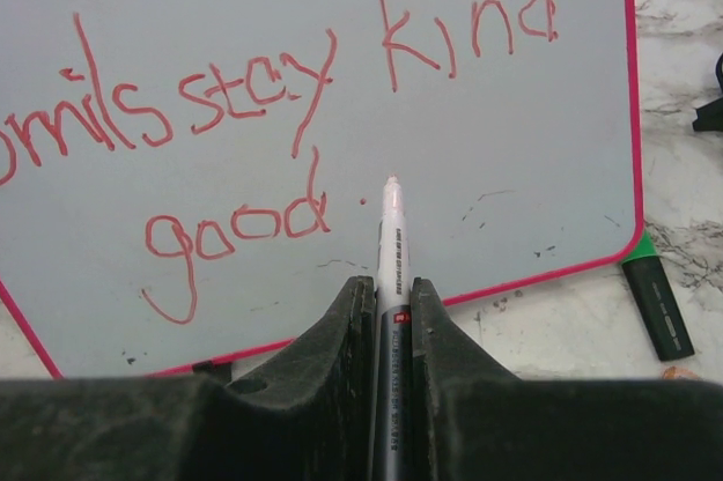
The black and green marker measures 1 in across.
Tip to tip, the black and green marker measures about 3 in.
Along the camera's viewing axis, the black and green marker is 14 in out.
